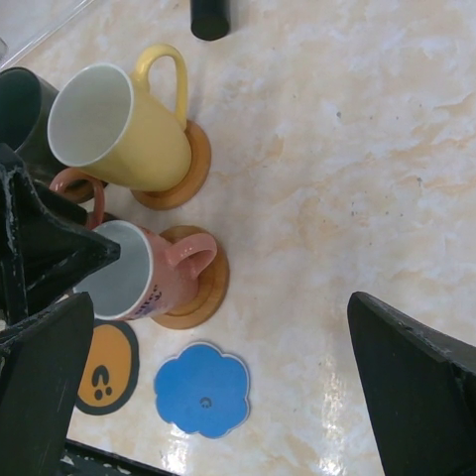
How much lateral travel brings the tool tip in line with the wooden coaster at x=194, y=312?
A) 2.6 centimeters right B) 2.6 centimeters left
B) 2.6 centimeters left
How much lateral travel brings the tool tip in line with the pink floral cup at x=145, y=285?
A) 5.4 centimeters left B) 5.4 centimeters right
A) 5.4 centimeters left
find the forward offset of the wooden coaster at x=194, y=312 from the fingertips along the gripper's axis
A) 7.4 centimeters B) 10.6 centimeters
B) 10.6 centimeters
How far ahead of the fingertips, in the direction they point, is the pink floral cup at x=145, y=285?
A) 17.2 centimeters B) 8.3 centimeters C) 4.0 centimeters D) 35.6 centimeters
B) 8.3 centimeters
